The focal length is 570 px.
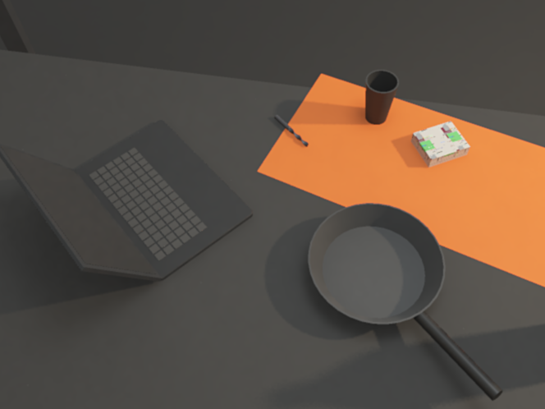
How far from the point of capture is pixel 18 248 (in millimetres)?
1091

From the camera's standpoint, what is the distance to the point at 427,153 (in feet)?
3.79

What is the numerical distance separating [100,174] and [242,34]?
1.79m

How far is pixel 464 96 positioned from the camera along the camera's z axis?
250.4 cm

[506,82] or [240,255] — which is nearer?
[240,255]

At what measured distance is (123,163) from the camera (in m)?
1.18

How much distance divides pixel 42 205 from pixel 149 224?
225 millimetres

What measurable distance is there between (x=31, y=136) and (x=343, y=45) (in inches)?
71.36

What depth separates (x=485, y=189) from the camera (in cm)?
113.5

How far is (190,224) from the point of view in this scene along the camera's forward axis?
3.590ft

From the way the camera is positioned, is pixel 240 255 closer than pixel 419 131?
Yes

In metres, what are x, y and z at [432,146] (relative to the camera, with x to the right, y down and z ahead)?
(0.328, -0.119, 1.163)

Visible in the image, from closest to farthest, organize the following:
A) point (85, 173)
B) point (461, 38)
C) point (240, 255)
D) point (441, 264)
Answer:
point (441, 264), point (240, 255), point (85, 173), point (461, 38)

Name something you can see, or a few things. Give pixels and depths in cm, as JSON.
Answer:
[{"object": "box", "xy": [440, 144], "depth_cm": 116.6}, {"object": "cup", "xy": [377, 99], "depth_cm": 116.2}, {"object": "pan", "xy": [386, 273], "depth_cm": 103.5}]

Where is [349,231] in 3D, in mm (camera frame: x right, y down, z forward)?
(147, 51, 1087)

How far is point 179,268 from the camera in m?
1.05

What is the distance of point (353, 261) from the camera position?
3.448ft

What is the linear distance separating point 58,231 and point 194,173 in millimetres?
341
